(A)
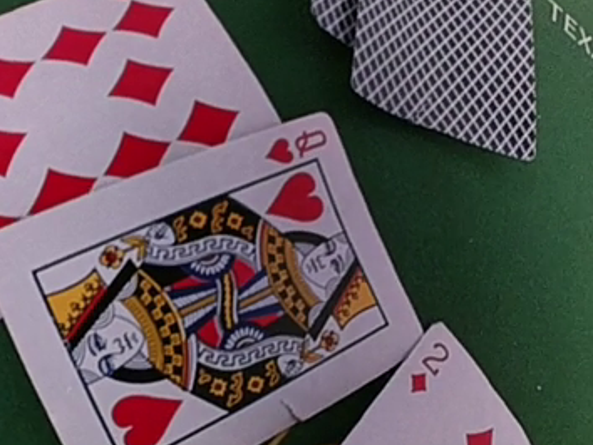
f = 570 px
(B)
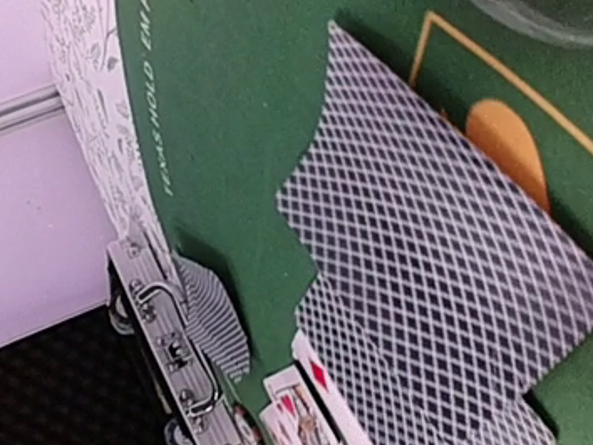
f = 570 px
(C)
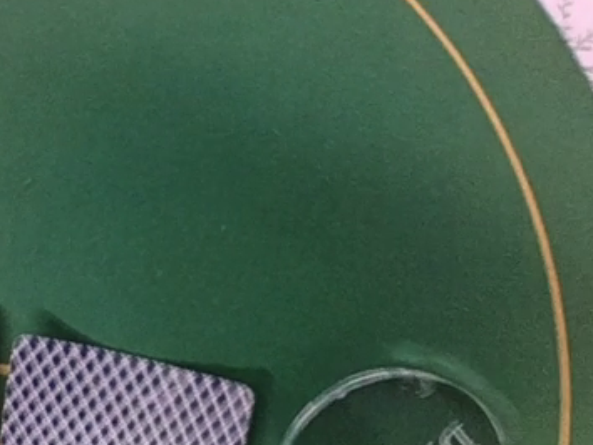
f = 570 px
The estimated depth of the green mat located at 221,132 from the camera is 14.1 cm.
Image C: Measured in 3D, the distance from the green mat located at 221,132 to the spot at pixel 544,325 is 9.7 cm.
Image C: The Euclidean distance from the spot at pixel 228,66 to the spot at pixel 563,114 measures 9.2 cm.
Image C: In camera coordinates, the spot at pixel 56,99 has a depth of 14.1 cm.
